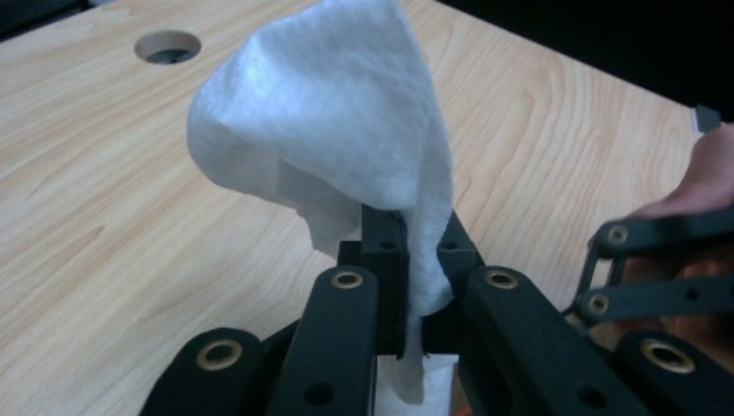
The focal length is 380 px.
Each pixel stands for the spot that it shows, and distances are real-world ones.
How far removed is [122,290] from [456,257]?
17.6cm

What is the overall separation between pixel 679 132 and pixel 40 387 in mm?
469

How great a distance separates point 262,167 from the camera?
9.8cm

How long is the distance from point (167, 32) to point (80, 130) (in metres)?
0.126

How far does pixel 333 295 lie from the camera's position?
68 mm

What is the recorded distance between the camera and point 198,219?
0.213m

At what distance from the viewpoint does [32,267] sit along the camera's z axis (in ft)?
0.605

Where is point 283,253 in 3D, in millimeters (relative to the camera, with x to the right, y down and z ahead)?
(-46, 25, 207)

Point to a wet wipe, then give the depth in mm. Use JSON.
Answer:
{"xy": [338, 122], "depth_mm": 84}

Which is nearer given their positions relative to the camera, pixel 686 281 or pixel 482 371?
pixel 482 371

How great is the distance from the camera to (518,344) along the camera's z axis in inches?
2.19

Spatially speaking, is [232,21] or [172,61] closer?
[172,61]

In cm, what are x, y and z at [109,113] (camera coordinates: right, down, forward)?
(-17.3, -6.4, 25.1)

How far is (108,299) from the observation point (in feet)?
0.592

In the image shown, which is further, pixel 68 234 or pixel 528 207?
pixel 528 207

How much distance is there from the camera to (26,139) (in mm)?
229

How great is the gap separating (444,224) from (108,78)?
0.294 m

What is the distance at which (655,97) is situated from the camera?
1.172 ft
